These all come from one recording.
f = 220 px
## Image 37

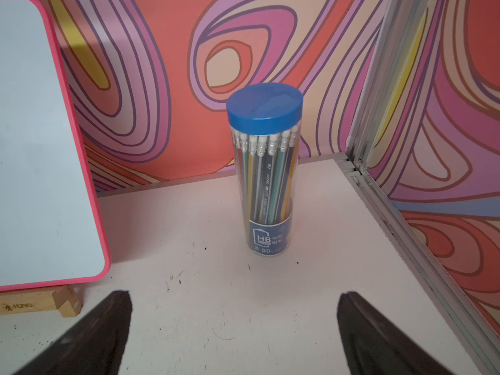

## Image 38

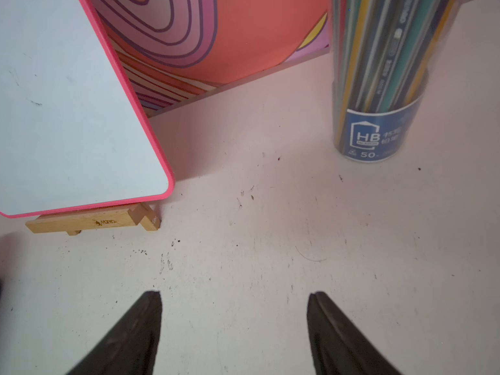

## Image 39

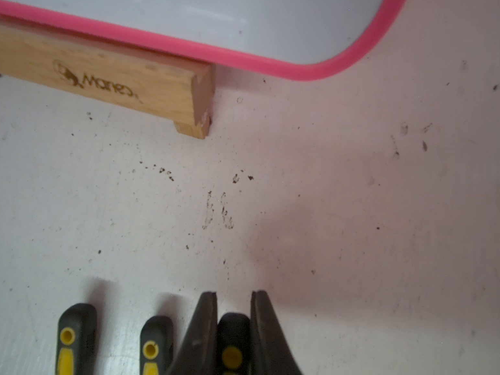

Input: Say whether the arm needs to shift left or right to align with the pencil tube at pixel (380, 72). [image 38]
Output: right
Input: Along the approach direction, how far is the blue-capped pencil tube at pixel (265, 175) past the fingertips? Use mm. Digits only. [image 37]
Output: 137
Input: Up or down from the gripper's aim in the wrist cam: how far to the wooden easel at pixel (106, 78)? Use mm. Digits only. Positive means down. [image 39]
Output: -83
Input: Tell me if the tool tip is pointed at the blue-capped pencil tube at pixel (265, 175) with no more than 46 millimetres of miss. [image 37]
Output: Yes.
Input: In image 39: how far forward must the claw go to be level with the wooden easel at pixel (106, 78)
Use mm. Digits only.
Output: 41
